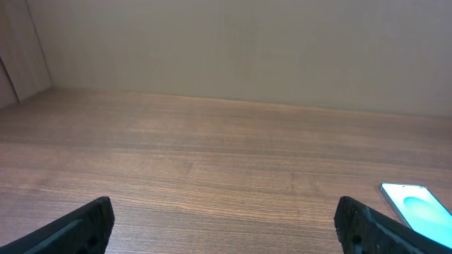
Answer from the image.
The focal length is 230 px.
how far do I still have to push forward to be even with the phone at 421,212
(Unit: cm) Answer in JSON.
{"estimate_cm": 15.9}

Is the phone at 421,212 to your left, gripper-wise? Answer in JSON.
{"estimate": false}

